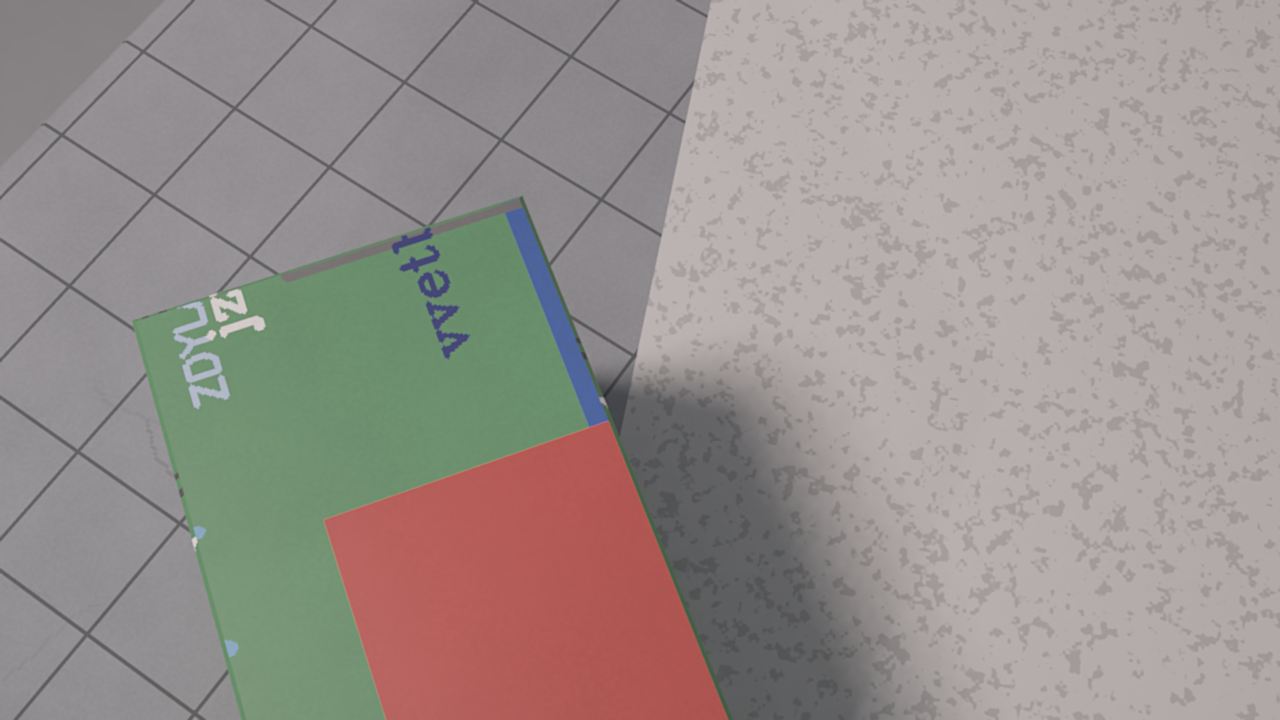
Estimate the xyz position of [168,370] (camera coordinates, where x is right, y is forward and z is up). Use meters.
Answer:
(-0.075, 0.247, -0.002)

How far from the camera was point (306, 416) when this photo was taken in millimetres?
244

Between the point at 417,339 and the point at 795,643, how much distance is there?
106 mm

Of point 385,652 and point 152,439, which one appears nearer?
point 385,652

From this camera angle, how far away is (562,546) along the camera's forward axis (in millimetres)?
236

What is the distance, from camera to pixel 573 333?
0.251 metres

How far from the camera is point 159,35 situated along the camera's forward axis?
36.5 centimetres

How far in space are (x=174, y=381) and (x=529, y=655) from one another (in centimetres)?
7.2

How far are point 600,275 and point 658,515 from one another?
5.6 cm

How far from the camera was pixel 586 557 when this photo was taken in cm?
23.5

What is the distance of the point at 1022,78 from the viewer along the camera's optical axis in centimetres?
36.3

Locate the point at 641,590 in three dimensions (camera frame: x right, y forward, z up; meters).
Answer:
(0.000, 0.233, -0.034)

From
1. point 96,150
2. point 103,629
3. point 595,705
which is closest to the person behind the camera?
point 595,705

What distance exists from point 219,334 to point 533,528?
0.060 meters

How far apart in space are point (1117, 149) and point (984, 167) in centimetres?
3.1

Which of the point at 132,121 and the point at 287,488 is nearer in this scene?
the point at 287,488

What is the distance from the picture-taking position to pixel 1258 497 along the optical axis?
0.321 m

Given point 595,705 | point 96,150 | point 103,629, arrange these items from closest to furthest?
point 595,705, point 103,629, point 96,150

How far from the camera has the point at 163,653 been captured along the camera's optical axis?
1.003 ft

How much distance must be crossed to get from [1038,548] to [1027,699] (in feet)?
0.102

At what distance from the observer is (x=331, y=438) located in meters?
0.243

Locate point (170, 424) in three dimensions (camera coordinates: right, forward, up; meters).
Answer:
(-0.073, 0.243, -0.010)
